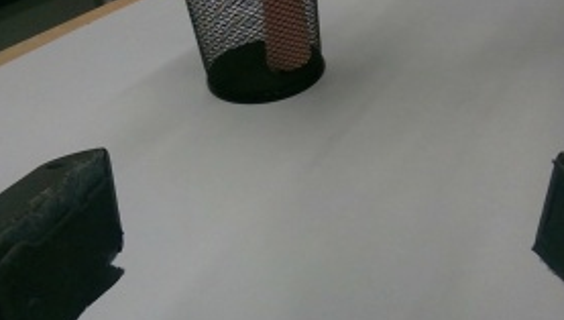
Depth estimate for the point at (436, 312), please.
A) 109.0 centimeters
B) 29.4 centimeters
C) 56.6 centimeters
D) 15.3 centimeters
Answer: D) 15.3 centimeters
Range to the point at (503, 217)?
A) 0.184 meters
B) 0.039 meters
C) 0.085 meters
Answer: A) 0.184 meters
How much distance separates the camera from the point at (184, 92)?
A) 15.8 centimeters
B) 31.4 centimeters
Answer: B) 31.4 centimeters
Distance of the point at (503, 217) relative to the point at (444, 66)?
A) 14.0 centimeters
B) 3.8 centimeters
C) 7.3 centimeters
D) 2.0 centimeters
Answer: A) 14.0 centimeters
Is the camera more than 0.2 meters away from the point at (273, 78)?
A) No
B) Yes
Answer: B) Yes
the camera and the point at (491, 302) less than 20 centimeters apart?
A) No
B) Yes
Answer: B) Yes
